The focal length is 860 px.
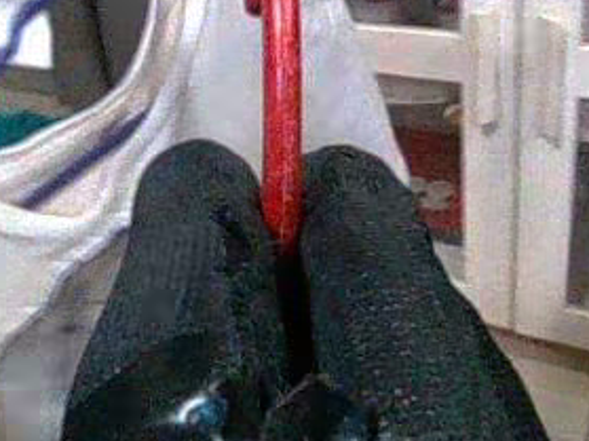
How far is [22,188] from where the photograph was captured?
252 mm

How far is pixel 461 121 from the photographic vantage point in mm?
1027

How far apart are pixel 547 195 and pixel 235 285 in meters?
0.932

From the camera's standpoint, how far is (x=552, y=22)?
844 mm

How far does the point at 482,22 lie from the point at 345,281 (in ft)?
2.757

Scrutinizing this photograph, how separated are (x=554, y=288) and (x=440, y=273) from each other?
100.5 centimetres

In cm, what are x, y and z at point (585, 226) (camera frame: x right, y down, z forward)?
(34.1, 0.4, 104.7)

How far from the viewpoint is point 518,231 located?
100.9 centimetres

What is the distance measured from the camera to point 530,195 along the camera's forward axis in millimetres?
967

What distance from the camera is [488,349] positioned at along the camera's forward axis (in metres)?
0.073

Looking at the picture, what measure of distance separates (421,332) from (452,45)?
88.2 cm

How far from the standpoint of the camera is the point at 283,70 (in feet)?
0.280

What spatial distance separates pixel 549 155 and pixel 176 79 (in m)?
0.707

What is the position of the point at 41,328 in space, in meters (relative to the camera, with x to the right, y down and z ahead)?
(-0.073, 0.031, 0.243)

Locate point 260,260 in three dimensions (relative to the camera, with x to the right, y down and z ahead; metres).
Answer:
(-0.003, 0.003, 0.077)

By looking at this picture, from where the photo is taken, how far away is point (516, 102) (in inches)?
35.85

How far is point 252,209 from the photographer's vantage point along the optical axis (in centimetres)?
8.4
